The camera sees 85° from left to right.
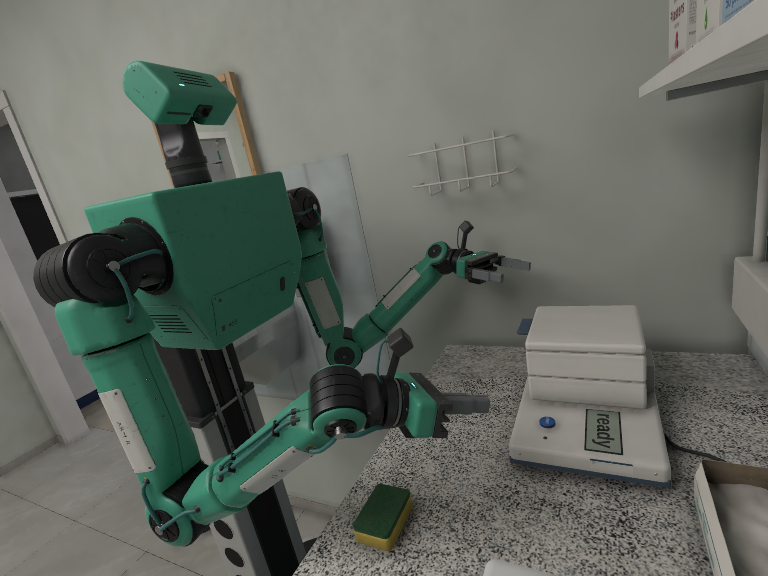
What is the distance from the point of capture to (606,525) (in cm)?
60.5

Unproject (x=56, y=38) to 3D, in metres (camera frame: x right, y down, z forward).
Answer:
(-1.261, -0.961, 1.599)

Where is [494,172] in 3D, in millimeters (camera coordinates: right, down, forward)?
(285, -298, 1072)

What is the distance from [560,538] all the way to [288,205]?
78.5 cm

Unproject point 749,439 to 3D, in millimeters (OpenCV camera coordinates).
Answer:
(619, 257, 704)

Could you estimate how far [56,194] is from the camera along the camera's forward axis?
1957mm

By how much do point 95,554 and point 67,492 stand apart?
0.70m

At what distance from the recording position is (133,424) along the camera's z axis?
0.62m

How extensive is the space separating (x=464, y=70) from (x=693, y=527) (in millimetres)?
1001

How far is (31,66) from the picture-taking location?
171.9cm

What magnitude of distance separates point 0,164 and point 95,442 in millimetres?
5457

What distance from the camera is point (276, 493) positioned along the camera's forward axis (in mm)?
1154

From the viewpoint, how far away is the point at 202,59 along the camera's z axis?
1.34m

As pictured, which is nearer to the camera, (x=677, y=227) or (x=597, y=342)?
(x=597, y=342)

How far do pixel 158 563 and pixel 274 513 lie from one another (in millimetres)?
1110

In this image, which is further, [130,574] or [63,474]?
[63,474]

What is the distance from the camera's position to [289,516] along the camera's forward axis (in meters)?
1.20

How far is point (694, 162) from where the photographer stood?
2.914 feet

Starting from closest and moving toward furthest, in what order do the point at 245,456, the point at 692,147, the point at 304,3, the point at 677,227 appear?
the point at 245,456
the point at 692,147
the point at 677,227
the point at 304,3

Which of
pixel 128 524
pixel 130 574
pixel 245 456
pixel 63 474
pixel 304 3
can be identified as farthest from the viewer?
pixel 63 474

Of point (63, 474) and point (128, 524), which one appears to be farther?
point (63, 474)

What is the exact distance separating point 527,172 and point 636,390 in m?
0.56

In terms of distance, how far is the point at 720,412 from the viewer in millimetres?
776
